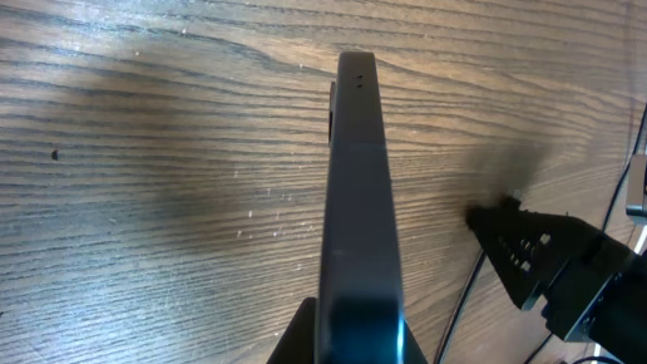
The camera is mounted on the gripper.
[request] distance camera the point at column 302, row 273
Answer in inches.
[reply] Roughly 9.1 in.
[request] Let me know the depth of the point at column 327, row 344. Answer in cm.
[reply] Roughly 5.4 cm.
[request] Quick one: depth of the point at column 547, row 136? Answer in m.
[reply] Roughly 0.341 m.
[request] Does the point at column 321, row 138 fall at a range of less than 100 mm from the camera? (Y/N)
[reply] N.
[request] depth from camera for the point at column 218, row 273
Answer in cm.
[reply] Roughly 20.1 cm.
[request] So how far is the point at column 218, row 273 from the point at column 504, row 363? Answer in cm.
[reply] Roughly 37.9 cm.
